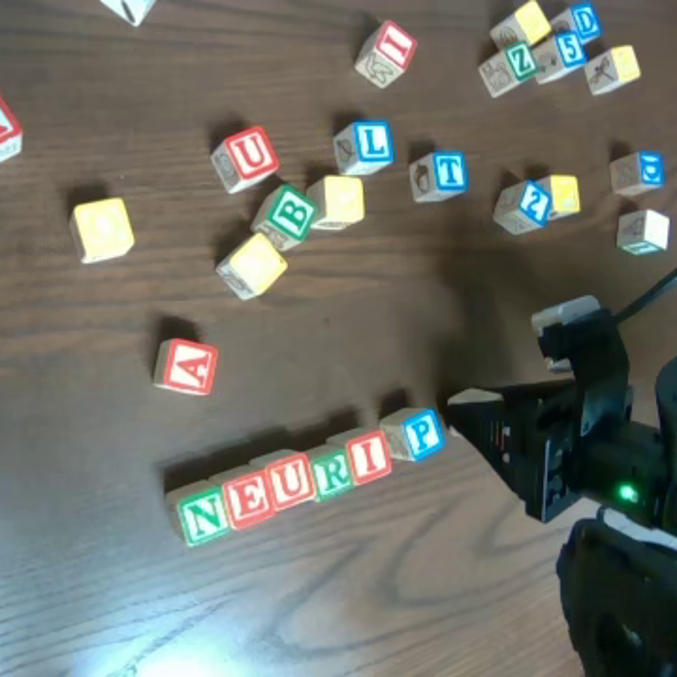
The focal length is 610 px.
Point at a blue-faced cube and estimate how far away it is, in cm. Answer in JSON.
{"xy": [363, 149], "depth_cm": 43.6}
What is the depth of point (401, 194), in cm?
48.3
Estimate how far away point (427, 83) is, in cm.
50.2
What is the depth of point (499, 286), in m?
0.513
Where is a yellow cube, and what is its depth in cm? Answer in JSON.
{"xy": [100, 228], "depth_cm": 36.4}
